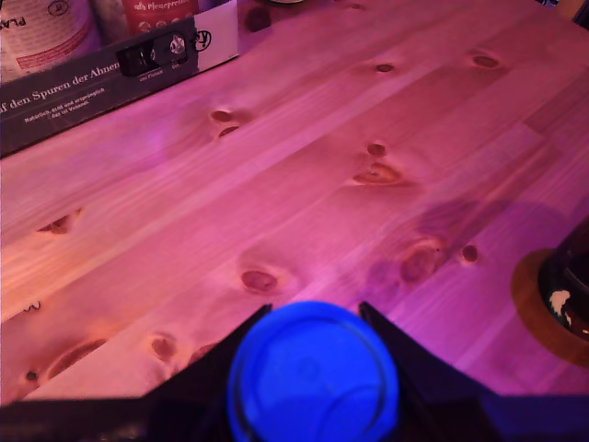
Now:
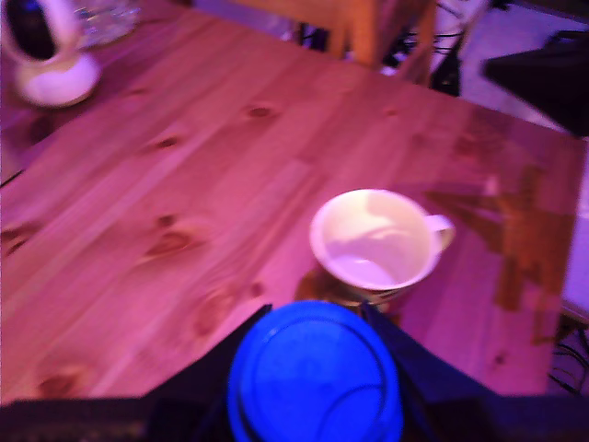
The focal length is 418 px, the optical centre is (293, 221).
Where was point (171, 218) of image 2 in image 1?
[382, 149]
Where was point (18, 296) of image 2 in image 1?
[228, 181]
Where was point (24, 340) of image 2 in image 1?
[231, 225]
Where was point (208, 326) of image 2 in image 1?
[414, 274]
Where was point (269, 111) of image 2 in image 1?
[496, 63]
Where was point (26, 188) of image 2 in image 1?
[241, 75]
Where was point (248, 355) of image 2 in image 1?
on the gripper
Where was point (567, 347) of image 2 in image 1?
out of view
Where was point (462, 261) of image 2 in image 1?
out of view
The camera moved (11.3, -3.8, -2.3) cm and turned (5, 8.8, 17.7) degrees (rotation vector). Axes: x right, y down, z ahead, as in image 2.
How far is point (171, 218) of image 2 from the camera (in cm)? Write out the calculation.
Same point in image 1: (382, 149)
Lens distortion: small
Without the rotation = (382, 149) rotated by (-5, -8.8, -17.7) degrees = (297, 173)
Disparity in x = 297 - 171 = 126 px
Pixels from centre = 297 - 293 = 4 px
Depth = (focal length · move right - pixels from centre · move ahead) / disparity = (418 · 11.3 - 4 · (-2.3)) / 126 = (4723.4 - (-9.2)) / 126 = 4732.6 / 126 = 37.6 cm
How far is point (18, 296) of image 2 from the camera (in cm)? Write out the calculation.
Same point in image 1: (228, 181)
Lens distortion: small
Without the rotation = (228, 181) rotated by (-5, -8.8, -17.7) degrees = (157, 249)
Disparity in x = 157 - 18 = 139 px
Pixels from centre = 157 - 293 = -136 px
Depth = (focal length · move right - pixels from centre · move ahead) / disparity = (418 · 11.3 - (-136) · (-2.3)) / 139 = (4723.4 - 312.8) / 139 = 4410.6 / 139 = 31.7 cm
